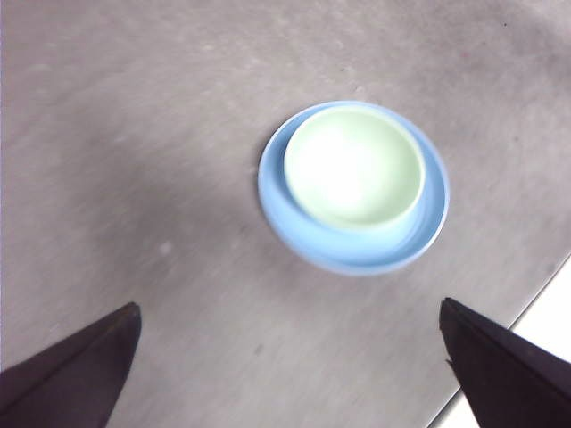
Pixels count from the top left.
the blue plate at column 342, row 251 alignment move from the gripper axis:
Right: 0.050 m, down: 0.110 m
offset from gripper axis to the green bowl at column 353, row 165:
Right: 0.068 m, down: 0.037 m
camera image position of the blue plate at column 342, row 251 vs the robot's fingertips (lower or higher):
Higher
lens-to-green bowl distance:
0.458 m
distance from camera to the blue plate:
0.415 m
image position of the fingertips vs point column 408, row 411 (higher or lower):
Higher
